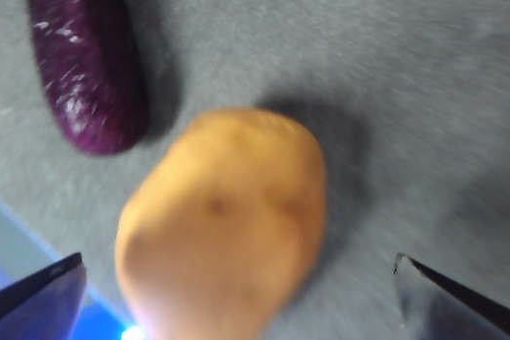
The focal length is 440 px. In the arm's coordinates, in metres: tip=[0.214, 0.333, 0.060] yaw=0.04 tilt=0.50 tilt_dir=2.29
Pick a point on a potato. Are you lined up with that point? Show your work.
Potato: pixel (219, 239)
Spot straight below the gripper: (241, 264)
Error right in the image ≈ -0.005 m
Error up in the image ≈ 0.008 m
Image right, in the arm's axes = (cos(yaw), sin(yaw)) = (cos(0.04), sin(0.04)) = (0.999, 0.040)
Image up, in the arm's axes = (-sin(yaw), cos(yaw)) = (-0.040, 0.999)
Move = error right × image right + error up × image up = -0.005 × (0.999, 0.040) + 0.008 × (-0.040, 0.999) = (-0.005, 0.008) m
New position = tip + move = (0.214, 0.333) + (-0.005, 0.008) = (0.209, 0.341) m
Length of the move = √((-0.005)² + 0.008²) = 0.009 m
Lined up (within 0.02 m)? 0.009 < 0.02, so yes
